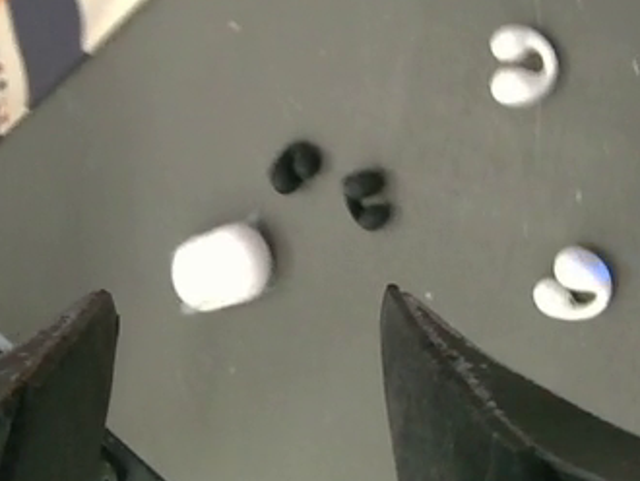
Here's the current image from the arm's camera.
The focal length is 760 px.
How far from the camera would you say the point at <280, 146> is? Its depth is about 37.3 centimetres.
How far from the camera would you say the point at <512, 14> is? Its depth is about 28.3 centimetres.
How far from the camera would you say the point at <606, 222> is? Its depth is about 27.1 centimetres.
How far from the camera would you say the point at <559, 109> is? Its depth is about 27.6 centimetres.
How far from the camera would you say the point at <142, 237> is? Its depth is about 46.4 centimetres.
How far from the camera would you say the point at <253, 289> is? Its depth is about 37.8 centimetres.
